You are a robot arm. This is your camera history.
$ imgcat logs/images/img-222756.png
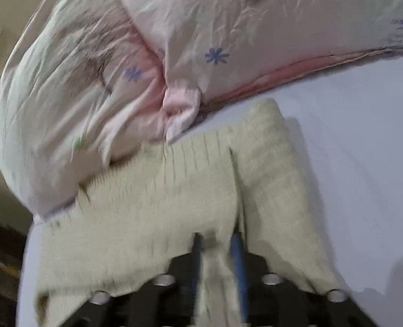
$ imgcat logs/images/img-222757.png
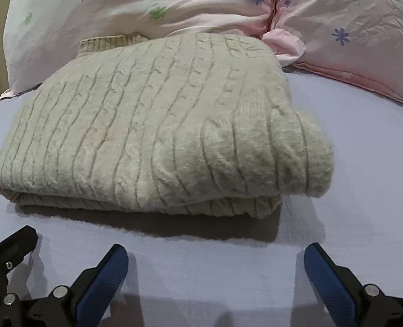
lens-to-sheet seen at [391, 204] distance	11 centimetres
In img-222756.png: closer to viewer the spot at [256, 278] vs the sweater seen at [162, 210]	the spot at [256, 278]
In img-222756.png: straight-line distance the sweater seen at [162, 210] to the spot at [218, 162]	7 centimetres
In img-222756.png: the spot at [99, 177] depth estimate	33 centimetres
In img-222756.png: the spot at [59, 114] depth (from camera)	27 centimetres
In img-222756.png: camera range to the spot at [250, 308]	6 centimetres
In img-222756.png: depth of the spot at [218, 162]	20 centimetres
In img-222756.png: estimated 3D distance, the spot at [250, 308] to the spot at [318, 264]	6 centimetres
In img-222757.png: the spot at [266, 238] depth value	10 centimetres
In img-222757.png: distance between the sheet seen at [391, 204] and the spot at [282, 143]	12 centimetres
